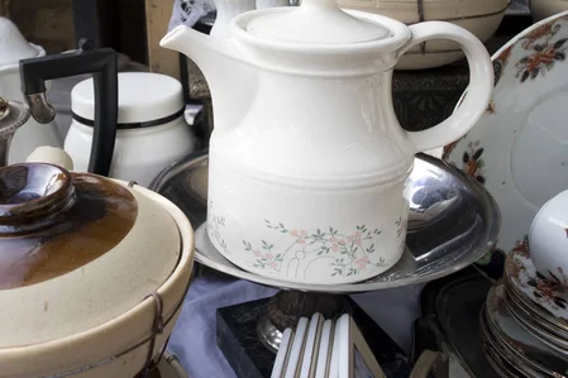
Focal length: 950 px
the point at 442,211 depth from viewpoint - 77.9cm
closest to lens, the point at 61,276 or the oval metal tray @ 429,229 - The point at 61,276
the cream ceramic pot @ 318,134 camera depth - 67.2cm
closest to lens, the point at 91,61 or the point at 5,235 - The point at 5,235
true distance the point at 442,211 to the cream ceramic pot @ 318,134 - 17.0cm
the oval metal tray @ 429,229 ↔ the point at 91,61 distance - 31.3cm
